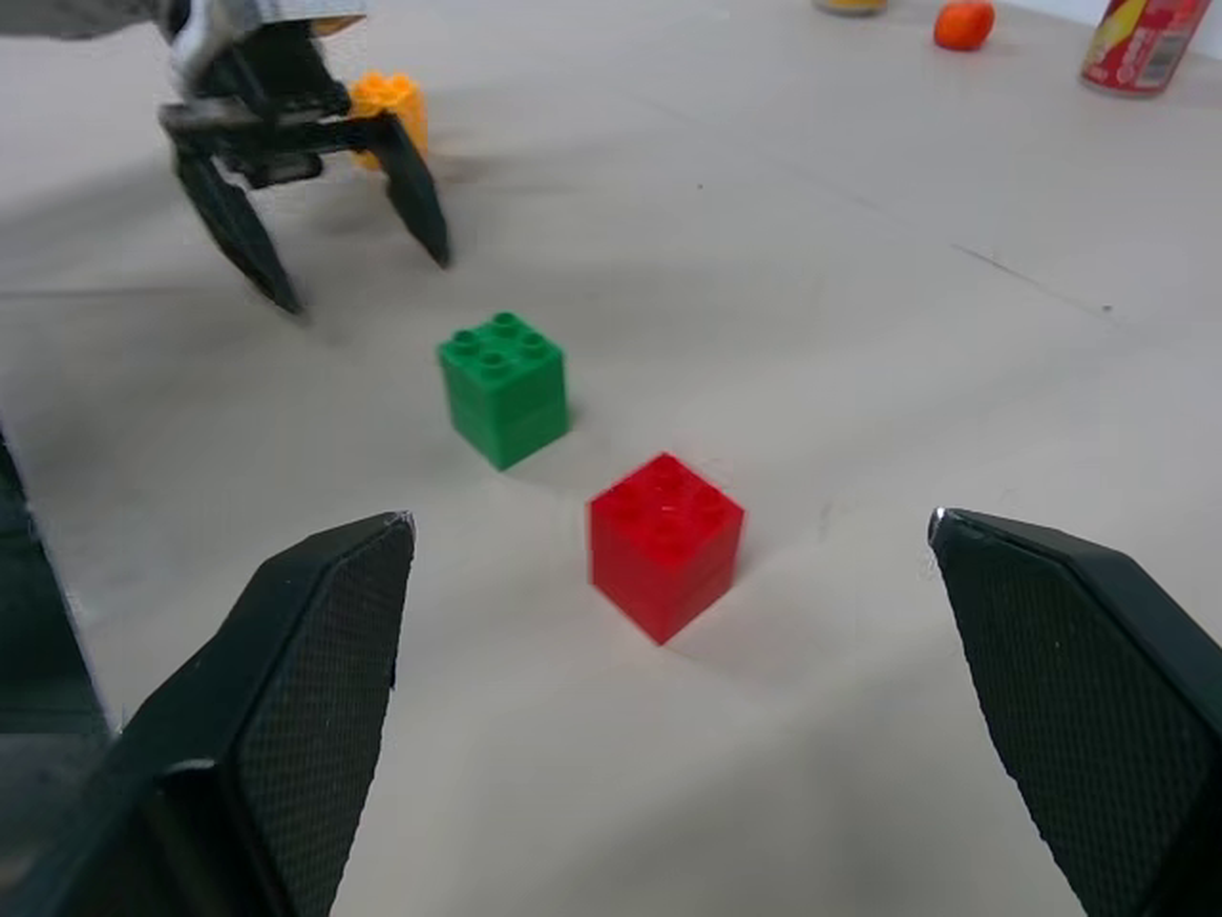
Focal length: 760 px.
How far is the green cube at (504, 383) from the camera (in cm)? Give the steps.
Actual size ≈ 4.5 cm
Endpoints: (476, 326), (538, 449)
Size in pixels = sqrt((538 - 476)^2 + (449 - 326)^2) = 138 px
Depth = focal length * actual size / size in pixels = 760 * 4.5 / 138 = 24.8 cm
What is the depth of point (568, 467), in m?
0.26
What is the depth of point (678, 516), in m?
0.19
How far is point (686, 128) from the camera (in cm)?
44.6
